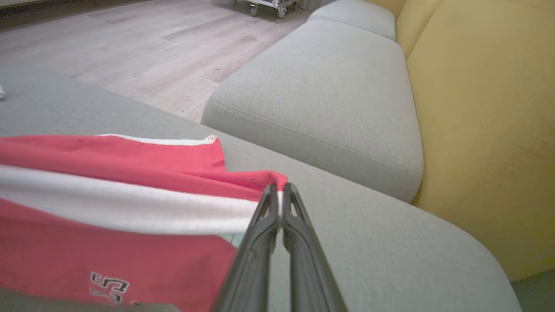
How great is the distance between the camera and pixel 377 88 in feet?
2.101

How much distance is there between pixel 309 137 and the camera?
18.88 inches

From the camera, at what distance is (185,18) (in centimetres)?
181.5

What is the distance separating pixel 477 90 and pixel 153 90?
1.235 meters

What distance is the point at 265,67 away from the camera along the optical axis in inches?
23.88

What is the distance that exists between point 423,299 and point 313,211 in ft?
0.527

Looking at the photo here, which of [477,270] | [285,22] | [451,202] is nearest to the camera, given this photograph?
[477,270]

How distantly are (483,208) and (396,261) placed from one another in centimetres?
27.3

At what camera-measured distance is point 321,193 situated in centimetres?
31.6

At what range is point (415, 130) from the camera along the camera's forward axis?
0.557 meters

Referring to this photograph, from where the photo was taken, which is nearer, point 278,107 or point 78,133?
point 78,133

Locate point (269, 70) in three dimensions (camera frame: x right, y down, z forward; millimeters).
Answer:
(-22, -284, 590)

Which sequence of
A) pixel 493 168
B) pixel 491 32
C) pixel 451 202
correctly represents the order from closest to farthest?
pixel 493 168
pixel 451 202
pixel 491 32

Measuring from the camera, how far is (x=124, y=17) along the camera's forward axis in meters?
1.635

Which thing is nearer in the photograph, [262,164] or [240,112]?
[262,164]

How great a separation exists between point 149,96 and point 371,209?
1.113 metres

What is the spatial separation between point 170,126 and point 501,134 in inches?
22.21

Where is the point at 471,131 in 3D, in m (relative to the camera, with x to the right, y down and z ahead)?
(0.388, -0.083, 0.416)

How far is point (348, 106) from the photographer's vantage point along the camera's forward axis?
0.536 meters

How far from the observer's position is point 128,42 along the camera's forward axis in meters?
1.360

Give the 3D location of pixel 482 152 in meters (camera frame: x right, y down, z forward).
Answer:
(0.372, -0.038, 0.376)

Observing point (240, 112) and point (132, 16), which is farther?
point (132, 16)

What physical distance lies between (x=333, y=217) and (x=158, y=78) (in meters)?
1.242
